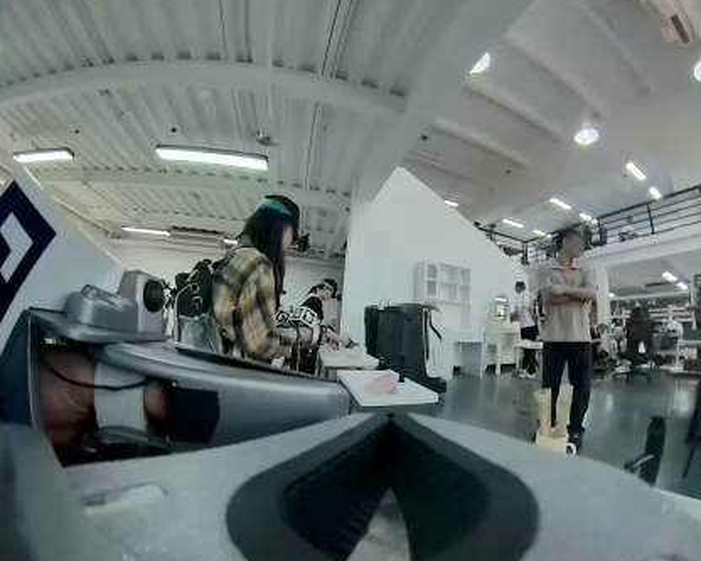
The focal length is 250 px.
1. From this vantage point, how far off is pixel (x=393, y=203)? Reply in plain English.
Estimated at 4.06 m.
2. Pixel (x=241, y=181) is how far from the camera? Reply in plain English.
Estimated at 3.24 m.
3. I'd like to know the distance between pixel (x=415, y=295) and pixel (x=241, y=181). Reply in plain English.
Straight line: 3.04 m.
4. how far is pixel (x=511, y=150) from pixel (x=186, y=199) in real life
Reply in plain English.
About 8.03 m.
